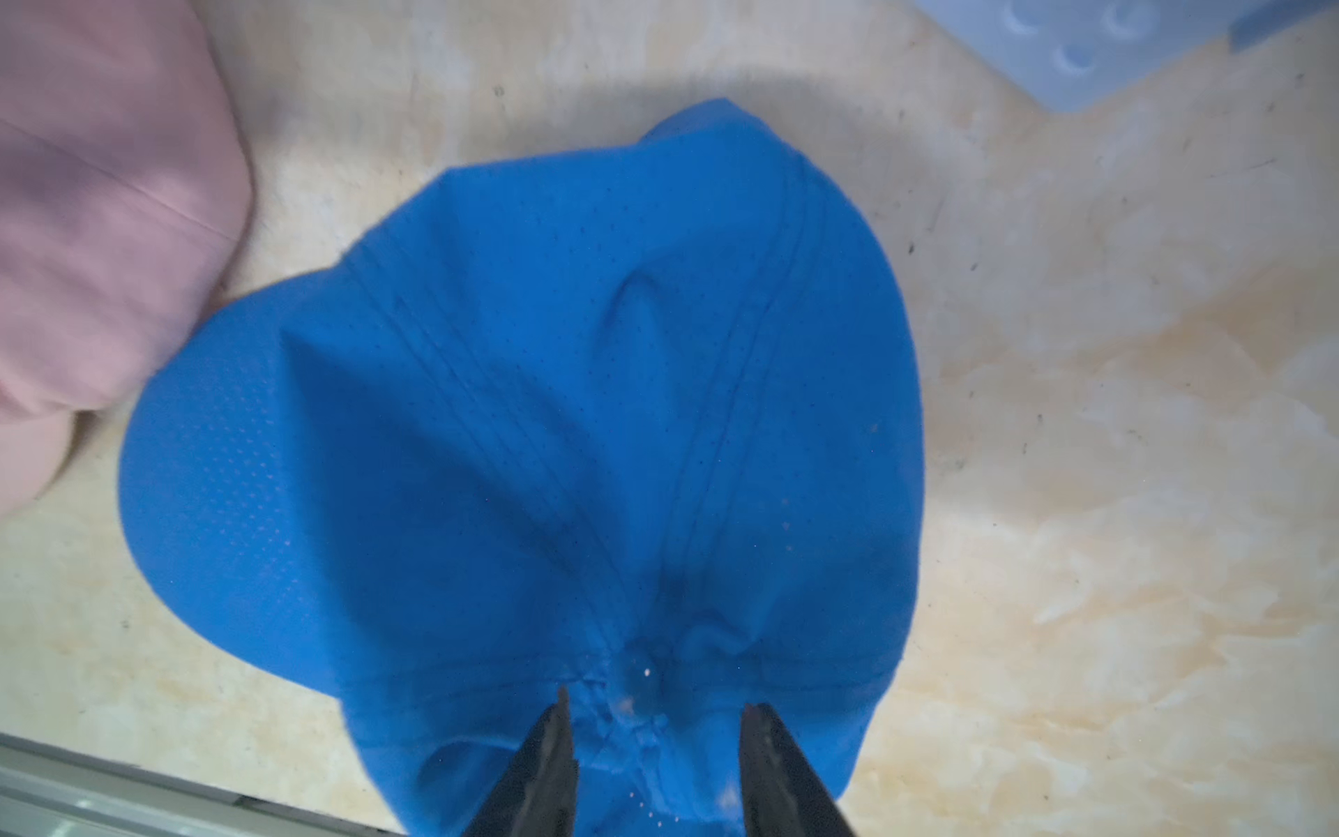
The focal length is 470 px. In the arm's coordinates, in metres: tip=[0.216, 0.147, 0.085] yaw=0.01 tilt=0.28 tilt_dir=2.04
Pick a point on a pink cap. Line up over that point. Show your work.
Pink cap: pixel (123, 164)
Spot straight below the gripper: (688, 557)
Gap right in the image ≈ -0.146 m
Gap up in the image ≈ 0.109 m
Image right, in the arm's axes = (cos(yaw), sin(yaw)) = (cos(0.01), sin(0.01)) = (1.000, 0.010)
Image up, in the arm's axes = (-sin(yaw), cos(yaw)) = (-0.010, 1.000)
Move = gap right × image right + gap up × image up = -0.146 × (1.000, 0.010) + 0.109 × (-0.010, 1.000) = (-0.147, 0.108) m
New position = tip + move = (0.216, 0.147) + (-0.147, 0.108) = (0.069, 0.255) m
Distance to move = √((-0.147)² + 0.108²) = 0.182 m
Lined up already (within 0.02 m)? 0.182 ≥ 0.02, so no
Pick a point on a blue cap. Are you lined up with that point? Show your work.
Blue cap: pixel (532, 455)
Spot straight below the gripper: (688, 557)
Gap right in the image ≈ -0.032 m
Gap up in the image ≈ 0.046 m
Image right, in the arm's axes = (cos(yaw), sin(yaw)) = (cos(0.01), sin(0.01)) = (1.000, 0.010)
Image up, in the arm's axes = (-sin(yaw), cos(yaw)) = (-0.010, 1.000)
Move = gap right × image right + gap up × image up = -0.032 × (1.000, 0.010) + 0.046 × (-0.010, 1.000) = (-0.032, 0.046) m
New position = tip + move = (0.216, 0.147) + (-0.032, 0.046) = (0.184, 0.193) m
Distance to move = √((-0.032)² + 0.046²) = 0.056 m
Lined up (within 0.02 m)? 0.056 ≥ 0.02, so no
